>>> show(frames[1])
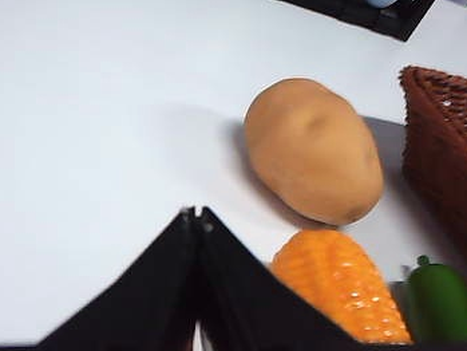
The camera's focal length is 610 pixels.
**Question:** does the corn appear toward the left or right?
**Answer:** right

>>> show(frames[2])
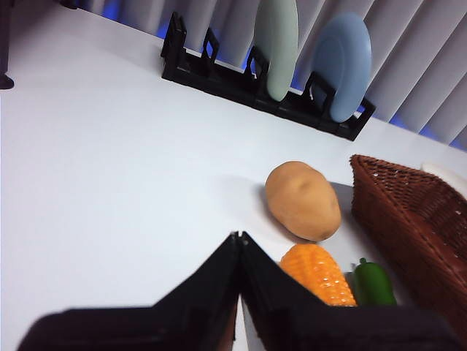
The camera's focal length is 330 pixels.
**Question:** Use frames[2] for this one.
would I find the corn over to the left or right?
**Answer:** right

